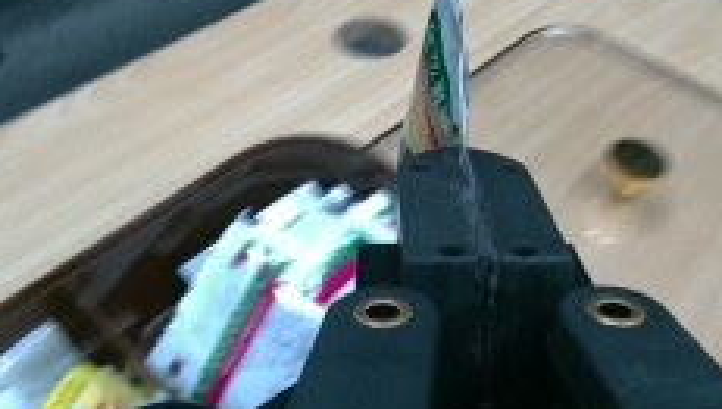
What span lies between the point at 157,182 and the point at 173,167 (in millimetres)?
13

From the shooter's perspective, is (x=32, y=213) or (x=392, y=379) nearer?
(x=392, y=379)

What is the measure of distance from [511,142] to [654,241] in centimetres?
10.1

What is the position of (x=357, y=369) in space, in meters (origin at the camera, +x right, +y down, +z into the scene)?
(0.000, 0.017, 0.068)

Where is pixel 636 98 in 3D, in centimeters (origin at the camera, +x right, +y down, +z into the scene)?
(17.9, -6.9, 43.1)

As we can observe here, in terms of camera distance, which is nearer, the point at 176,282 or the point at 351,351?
the point at 351,351

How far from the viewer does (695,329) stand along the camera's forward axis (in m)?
0.310

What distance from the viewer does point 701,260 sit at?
0.339 meters

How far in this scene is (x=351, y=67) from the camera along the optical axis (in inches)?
17.60

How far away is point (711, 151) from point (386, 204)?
0.740 ft

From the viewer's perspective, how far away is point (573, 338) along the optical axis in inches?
2.88

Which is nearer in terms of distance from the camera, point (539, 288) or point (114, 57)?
point (539, 288)

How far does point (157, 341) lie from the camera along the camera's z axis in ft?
0.979

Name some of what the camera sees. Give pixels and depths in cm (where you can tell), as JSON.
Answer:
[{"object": "sachet", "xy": [436, 73]}, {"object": "tray", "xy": [45, 307], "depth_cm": 25.4}]

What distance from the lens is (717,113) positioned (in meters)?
0.423

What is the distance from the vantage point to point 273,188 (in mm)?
313

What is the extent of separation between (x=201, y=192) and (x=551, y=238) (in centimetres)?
21.9

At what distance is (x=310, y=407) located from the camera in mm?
63
